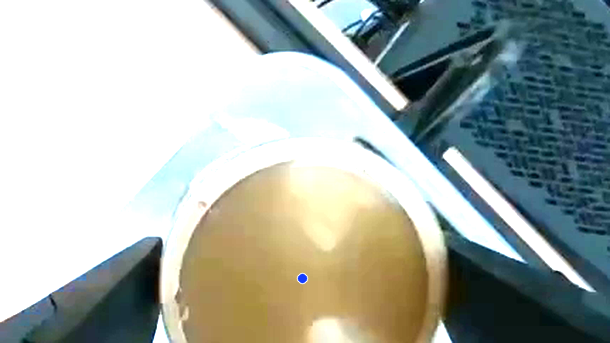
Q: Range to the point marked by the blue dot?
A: 9.3 cm
